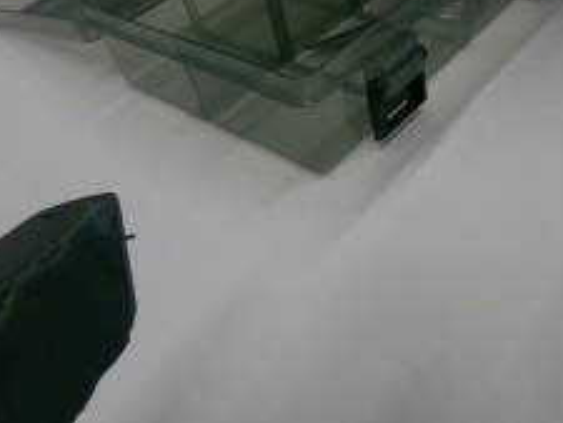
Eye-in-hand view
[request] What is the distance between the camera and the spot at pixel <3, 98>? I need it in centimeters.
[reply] 29 centimeters
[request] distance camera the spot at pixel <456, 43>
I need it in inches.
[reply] 9 inches
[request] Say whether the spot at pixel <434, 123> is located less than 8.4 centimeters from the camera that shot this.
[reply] no
